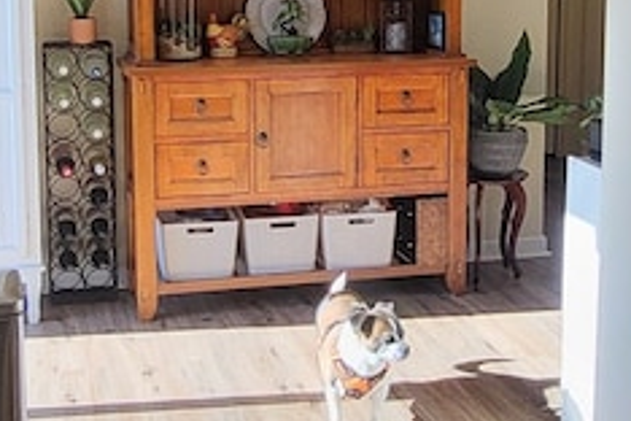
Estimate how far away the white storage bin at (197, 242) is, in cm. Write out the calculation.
Edges: (156, 245), (238, 245)
Actual size ≈ 30.8 cm
Size in the image = 238 − 156 = 82 px
Focal length ≈ 1200 px
Depth = focal length × actual size ÷ size in the image = 1200 × 30.8 ÷ 82 = 450.7 cm
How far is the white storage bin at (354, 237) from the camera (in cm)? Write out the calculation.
Edges: (320, 237), (395, 237)
Actual size ≈ 28.8 cm
Size in the image = 395 − 320 = 75 px
Depth = focal length × actual size ÷ size in the image = 1200 × 28.8 ÷ 75 = 460.8 cm
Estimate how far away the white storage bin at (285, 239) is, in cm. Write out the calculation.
Edges: (241, 243), (318, 243)
Actual size ≈ 29.5 cm
Size in the image = 318 − 241 = 77 px
Depth = focal length × actual size ÷ size in the image = 1200 × 29.5 ÷ 77 = 459.7 cm
